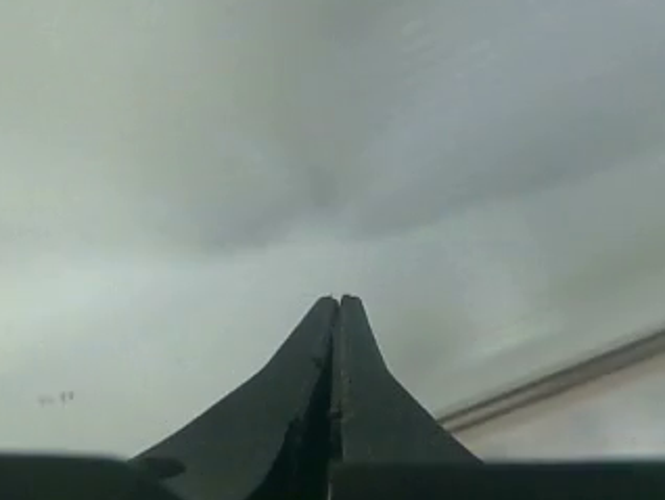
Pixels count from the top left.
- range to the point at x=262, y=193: 15 centimeters
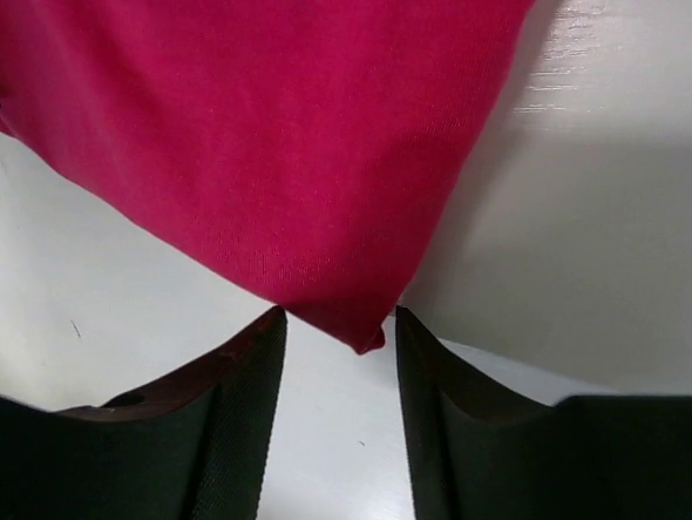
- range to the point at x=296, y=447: 22 centimeters
